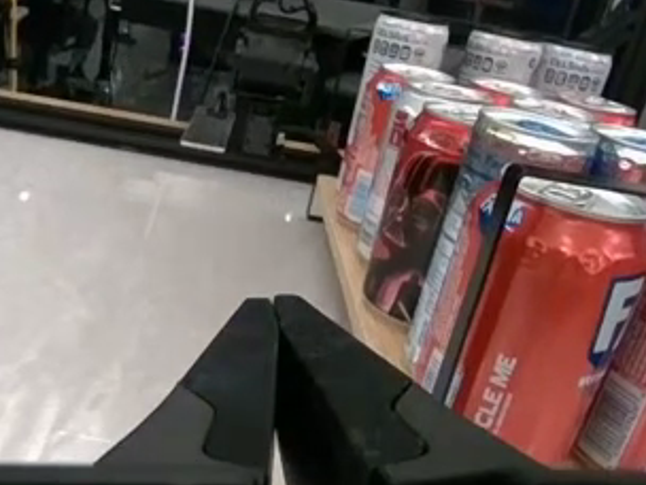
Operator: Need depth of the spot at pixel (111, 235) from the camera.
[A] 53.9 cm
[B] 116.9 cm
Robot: [A]
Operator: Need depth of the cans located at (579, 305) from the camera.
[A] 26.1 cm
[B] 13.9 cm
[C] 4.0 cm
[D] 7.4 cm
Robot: [A]
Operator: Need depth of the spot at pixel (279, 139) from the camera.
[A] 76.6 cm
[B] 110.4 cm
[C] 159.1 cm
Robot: [A]
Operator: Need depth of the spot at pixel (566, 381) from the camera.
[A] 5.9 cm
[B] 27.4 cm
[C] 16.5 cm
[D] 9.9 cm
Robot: [B]
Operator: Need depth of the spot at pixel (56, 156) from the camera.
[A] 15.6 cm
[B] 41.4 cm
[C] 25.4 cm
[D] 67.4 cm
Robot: [D]
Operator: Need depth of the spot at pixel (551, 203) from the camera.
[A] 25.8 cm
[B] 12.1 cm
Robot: [A]
